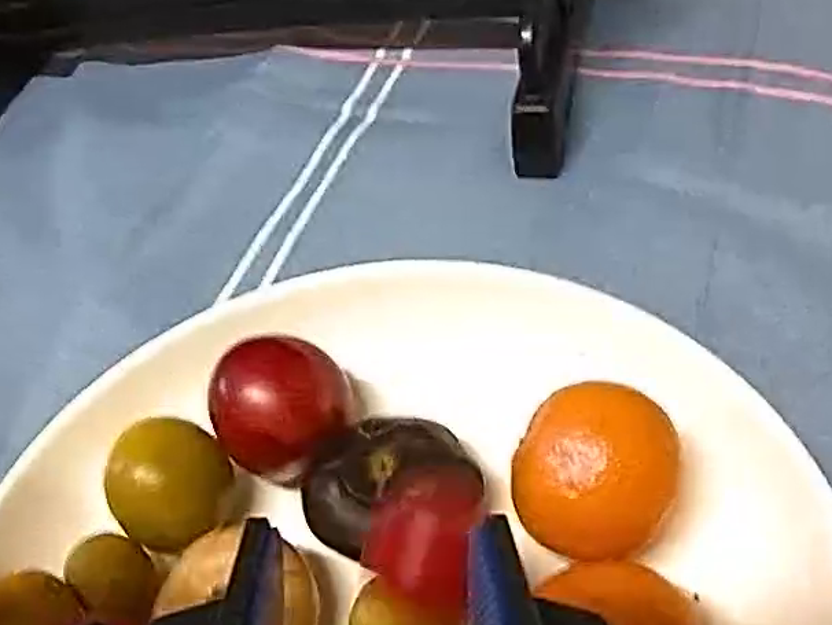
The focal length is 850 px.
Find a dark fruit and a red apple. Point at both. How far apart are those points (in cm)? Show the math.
Dark fruit: pixel (359, 464), depth ≈ 22.5 cm
Red apple: pixel (282, 403), depth ≈ 22.9 cm
Gap in the image plane ≈ 2.7 cm
Depth gap = 22.9 − 22.5 = 0.4 cm
Distance = √(gap in the image plane² + depth gap²) = √(2.7² + 0.4²) = 2.7 cm
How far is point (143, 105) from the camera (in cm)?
41.5
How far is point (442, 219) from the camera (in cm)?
32.0
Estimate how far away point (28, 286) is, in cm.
34.9
